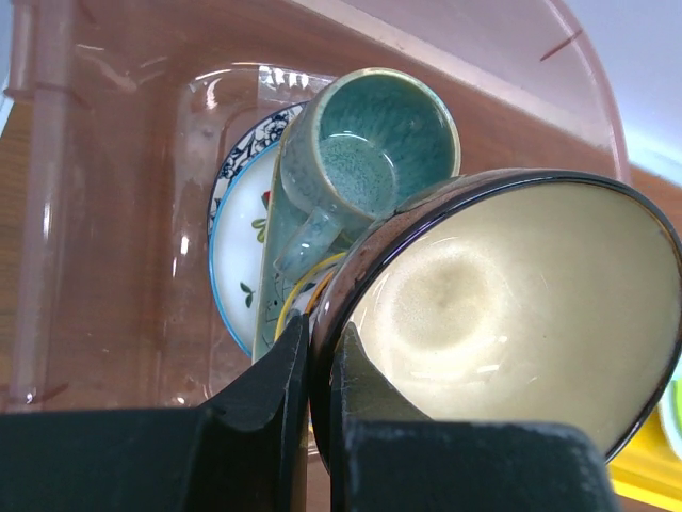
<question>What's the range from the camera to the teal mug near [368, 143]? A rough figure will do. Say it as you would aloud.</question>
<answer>twelve inches</answer>
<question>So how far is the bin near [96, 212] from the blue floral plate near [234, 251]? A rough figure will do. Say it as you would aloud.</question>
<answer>five inches</answer>
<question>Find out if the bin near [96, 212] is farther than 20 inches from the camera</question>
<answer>no</answer>
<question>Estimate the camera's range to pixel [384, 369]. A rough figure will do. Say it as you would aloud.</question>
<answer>seven inches</answer>
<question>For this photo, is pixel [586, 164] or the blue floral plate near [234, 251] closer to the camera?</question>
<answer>the blue floral plate near [234, 251]</answer>
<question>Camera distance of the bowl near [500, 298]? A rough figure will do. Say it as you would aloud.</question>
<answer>seven inches</answer>
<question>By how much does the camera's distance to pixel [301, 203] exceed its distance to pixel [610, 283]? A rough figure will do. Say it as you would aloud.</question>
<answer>four inches</answer>
